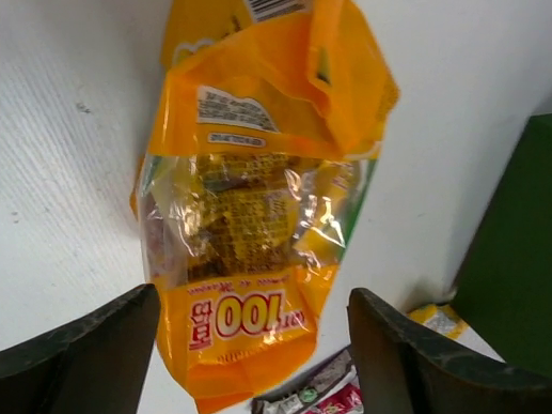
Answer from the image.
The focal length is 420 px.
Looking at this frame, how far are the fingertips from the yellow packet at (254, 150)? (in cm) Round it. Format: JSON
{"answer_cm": 6}
